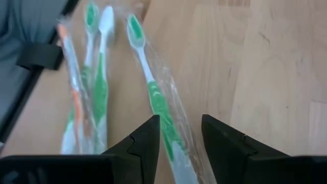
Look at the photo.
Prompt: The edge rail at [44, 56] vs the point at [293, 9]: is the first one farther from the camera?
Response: Yep

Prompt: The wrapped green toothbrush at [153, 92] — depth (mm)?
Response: From the lens, the wrapped green toothbrush at [153, 92] is about 129 mm away.

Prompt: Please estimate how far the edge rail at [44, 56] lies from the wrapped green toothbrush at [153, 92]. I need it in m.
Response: A string stretched from the edge rail at [44, 56] to the wrapped green toothbrush at [153, 92] would measure 0.123 m.

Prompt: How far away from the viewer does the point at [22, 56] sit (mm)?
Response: The point at [22, 56] has a depth from the camera of 174 mm.

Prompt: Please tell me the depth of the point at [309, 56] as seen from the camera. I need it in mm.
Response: The estimated depth of the point at [309, 56] from the camera is 116 mm.

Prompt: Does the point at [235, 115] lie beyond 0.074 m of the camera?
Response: Yep

